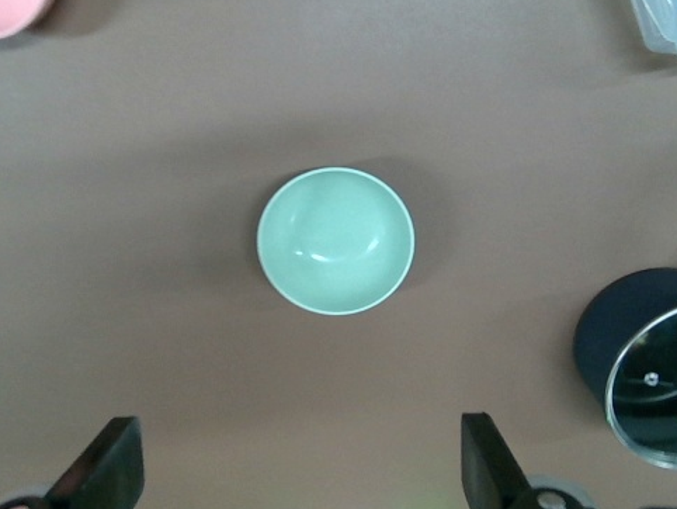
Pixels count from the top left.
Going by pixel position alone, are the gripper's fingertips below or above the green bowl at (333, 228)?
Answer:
below
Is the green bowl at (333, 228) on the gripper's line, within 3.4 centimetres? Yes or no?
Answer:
yes
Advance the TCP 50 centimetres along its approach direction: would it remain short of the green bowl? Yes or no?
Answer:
no
